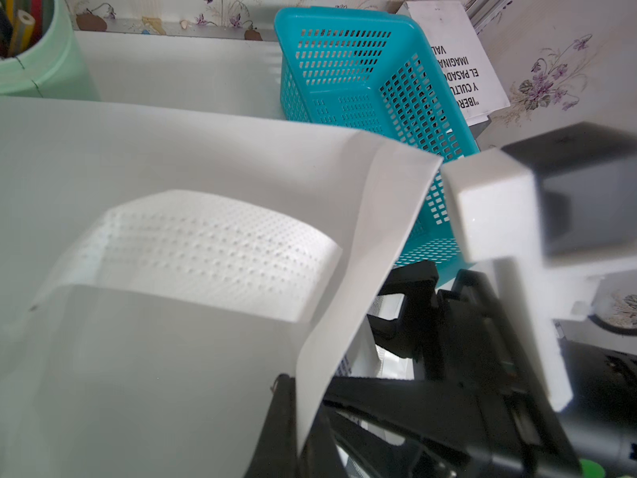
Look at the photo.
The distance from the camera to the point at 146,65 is 33 cm.
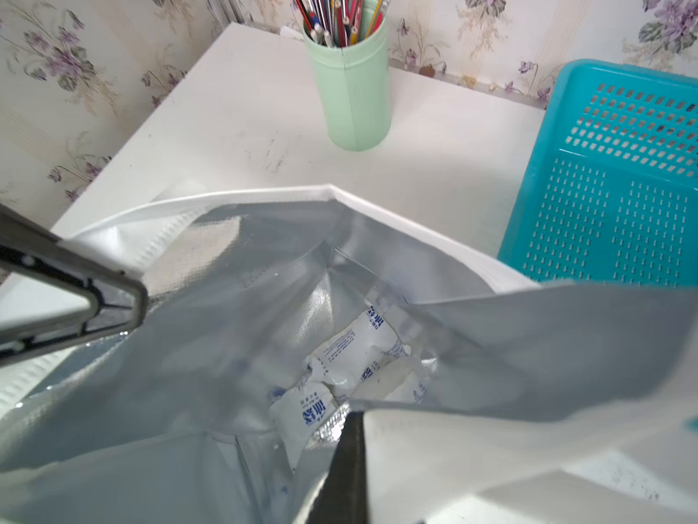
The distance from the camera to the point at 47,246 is 9 cm.
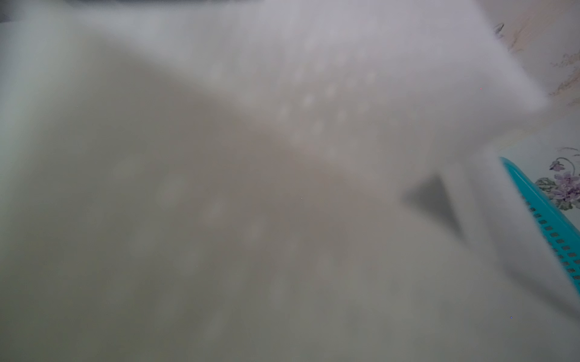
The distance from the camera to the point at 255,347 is 7 cm.
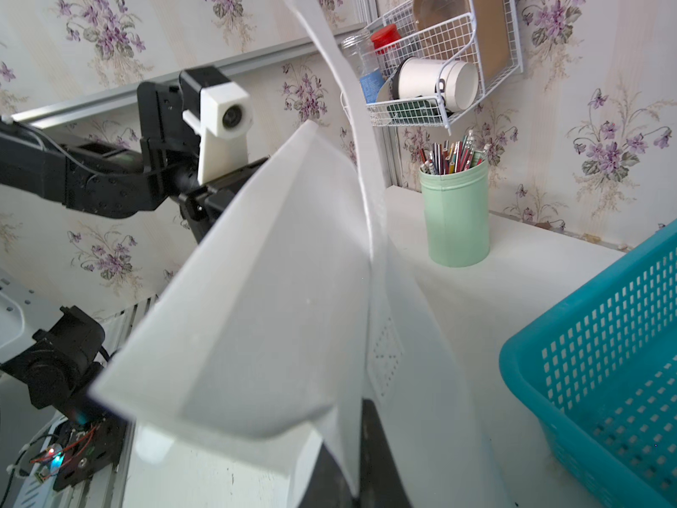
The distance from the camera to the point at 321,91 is 75 cm.
